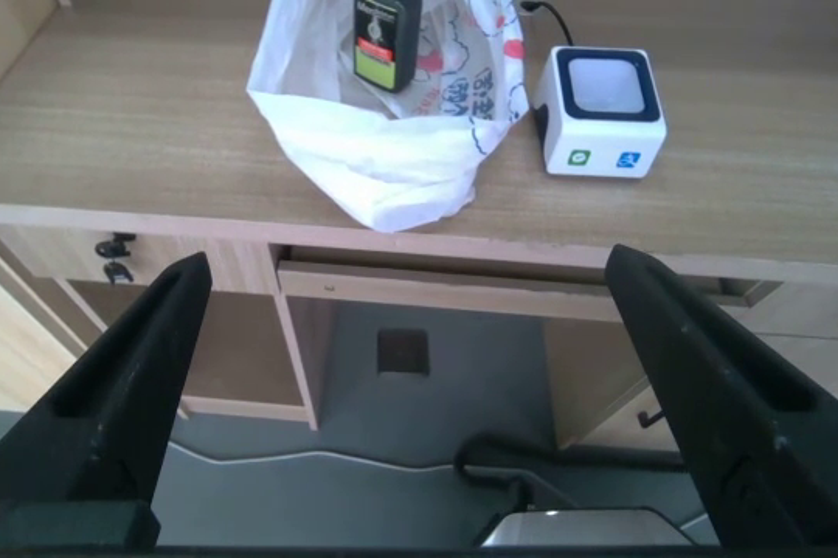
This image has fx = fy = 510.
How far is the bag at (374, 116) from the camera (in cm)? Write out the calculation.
True size ≈ 21.9 cm
Edges: (263, 116), (522, 116)
Apparent size = 522 − 263 = 259 px
Distance from the camera = focal length × true size / apparent size = 510 × 21.9 / 259 = 43.1 cm
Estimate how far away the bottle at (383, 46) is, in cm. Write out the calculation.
True size ≈ 6.5 cm
Edges: (354, 46), (416, 46)
Apparent size = 416 − 354 = 62 px
Distance from the camera = focal length × true size / apparent size = 510 × 6.5 / 62 = 53.5 cm
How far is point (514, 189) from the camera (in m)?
0.482
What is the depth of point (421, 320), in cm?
121.9
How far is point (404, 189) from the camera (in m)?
0.429
